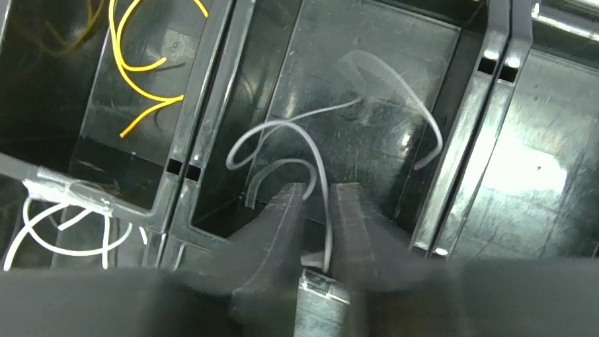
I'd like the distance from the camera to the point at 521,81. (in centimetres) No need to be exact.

Approximately 24 centimetres.

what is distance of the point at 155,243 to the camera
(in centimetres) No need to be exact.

Approximately 22 centimetres.

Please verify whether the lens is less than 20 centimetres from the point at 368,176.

Nope.

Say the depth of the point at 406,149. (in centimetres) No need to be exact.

Approximately 27 centimetres.

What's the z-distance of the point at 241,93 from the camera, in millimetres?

Approximately 218 millimetres.

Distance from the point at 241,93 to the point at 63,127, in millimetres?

Approximately 137 millimetres.

